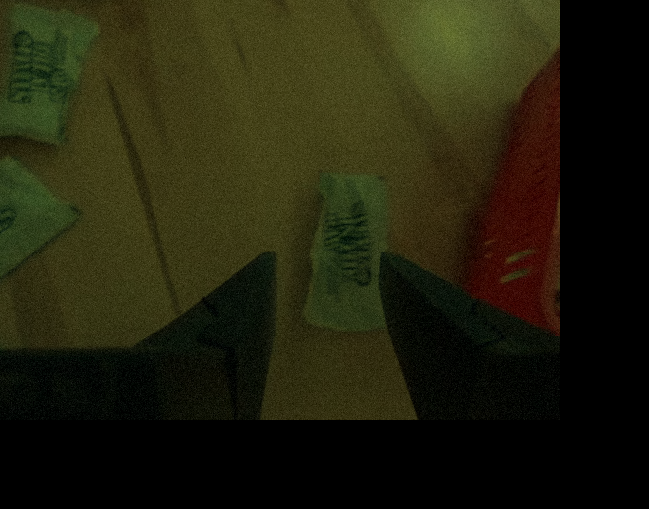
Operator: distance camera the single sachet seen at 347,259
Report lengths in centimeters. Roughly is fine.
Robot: 14 centimetres.
